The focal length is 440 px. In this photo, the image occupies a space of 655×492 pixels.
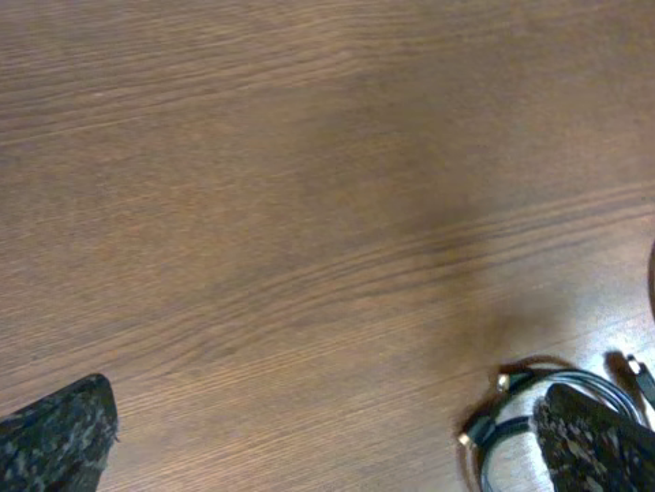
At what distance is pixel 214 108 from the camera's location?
1.031 ft

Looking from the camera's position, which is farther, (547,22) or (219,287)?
(547,22)

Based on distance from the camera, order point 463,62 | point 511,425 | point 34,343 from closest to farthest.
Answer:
point 34,343 → point 511,425 → point 463,62

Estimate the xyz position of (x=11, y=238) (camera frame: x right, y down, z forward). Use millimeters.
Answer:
(-203, -5, 287)

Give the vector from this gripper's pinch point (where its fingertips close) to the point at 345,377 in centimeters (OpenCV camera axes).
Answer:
(1.2, 5.7, 21.1)

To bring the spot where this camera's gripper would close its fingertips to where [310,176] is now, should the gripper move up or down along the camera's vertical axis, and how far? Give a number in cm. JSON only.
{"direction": "up", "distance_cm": 8.3}

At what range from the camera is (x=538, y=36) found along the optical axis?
35.8 cm

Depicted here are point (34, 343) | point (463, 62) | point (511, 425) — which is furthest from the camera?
point (463, 62)

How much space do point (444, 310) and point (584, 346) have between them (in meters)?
0.117

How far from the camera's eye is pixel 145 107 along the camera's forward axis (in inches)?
12.11

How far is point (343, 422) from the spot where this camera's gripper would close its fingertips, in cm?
22.5

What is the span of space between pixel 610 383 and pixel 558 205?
0.141 m

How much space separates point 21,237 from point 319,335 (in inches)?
8.07

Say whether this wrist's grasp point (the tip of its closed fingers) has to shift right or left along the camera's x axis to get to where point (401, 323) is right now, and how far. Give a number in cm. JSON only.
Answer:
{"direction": "right", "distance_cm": 5.2}

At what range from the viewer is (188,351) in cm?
29.4

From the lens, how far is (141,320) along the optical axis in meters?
0.292

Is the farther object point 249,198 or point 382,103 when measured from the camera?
point 382,103

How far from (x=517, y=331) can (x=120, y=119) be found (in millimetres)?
322

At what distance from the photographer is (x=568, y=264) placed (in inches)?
13.35

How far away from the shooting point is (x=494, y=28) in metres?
0.353

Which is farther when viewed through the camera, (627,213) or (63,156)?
(627,213)

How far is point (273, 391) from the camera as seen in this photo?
299 millimetres

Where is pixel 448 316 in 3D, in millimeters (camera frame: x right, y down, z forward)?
(88, 51, 321)

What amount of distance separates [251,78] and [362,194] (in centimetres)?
11.6

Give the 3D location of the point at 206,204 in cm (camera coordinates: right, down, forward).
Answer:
(-8.3, -2.9, 30.6)

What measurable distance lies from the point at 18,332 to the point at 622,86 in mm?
489

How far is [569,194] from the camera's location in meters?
0.346
